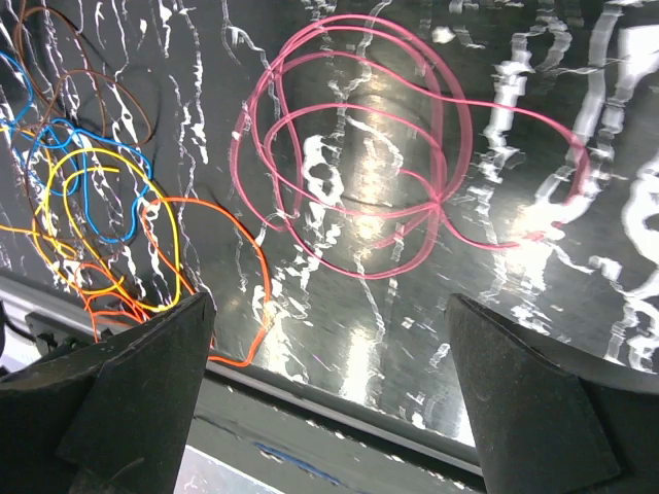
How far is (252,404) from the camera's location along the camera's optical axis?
374mm

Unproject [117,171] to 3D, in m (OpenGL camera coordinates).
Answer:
(-0.171, 0.064, -0.318)

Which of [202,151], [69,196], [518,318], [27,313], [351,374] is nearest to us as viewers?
[518,318]

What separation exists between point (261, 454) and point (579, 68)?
402mm

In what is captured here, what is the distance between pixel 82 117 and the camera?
1.019 ft

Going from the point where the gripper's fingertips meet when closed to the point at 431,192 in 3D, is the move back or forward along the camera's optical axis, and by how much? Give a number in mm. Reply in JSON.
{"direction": "forward", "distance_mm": 70}

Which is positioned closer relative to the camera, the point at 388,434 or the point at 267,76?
the point at 267,76

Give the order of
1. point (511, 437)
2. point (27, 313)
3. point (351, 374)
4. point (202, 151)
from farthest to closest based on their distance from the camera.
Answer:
point (27, 313), point (351, 374), point (202, 151), point (511, 437)

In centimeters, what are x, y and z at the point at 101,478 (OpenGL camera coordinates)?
(-4.5, -4.4, -7.8)

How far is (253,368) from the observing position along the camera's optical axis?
13.98 inches

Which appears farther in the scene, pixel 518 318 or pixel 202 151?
pixel 202 151

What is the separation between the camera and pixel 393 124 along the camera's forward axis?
0.696 ft

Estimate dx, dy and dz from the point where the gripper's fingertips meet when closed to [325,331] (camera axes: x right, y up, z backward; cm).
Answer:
(-0.4, -4.0, -14.7)

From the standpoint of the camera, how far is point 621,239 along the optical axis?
19.0 centimetres

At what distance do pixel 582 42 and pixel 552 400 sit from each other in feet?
0.52

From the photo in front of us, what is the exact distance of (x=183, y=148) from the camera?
280mm

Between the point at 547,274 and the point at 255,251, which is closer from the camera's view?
the point at 547,274

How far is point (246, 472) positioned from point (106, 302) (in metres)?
0.23

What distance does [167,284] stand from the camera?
0.35 metres

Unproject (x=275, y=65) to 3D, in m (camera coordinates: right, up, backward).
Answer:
(-0.033, 0.105, -0.226)

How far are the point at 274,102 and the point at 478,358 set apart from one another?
0.607 feet

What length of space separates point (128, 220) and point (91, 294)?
13.1 centimetres

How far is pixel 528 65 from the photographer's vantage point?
0.579ft

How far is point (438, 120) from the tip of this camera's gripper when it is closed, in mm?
114

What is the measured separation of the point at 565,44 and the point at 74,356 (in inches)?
8.14

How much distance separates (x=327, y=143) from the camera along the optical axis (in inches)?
9.18

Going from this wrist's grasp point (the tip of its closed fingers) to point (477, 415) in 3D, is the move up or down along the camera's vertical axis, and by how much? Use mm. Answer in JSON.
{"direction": "down", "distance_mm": 29}
